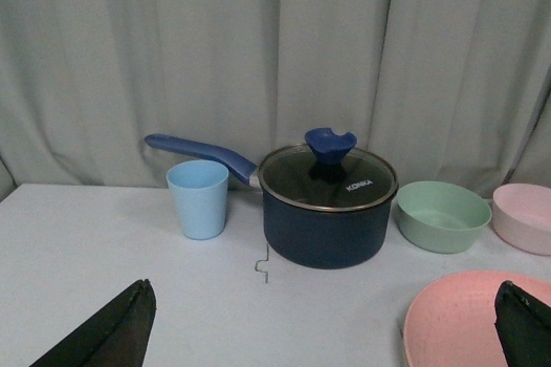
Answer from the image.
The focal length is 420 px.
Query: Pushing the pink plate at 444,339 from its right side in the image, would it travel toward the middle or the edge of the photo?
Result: the middle
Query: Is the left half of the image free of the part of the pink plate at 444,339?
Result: yes
